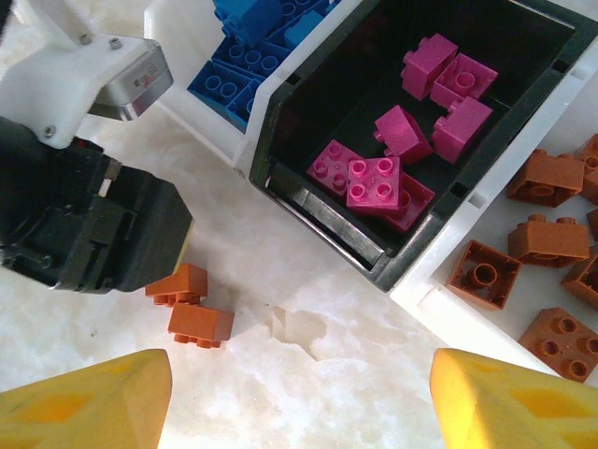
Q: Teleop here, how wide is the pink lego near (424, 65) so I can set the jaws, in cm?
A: Looks like 2.8 cm.
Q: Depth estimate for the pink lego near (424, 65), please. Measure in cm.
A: I'd say 25.4 cm.
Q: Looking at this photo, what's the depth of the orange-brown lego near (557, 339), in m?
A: Approximately 0.206 m.
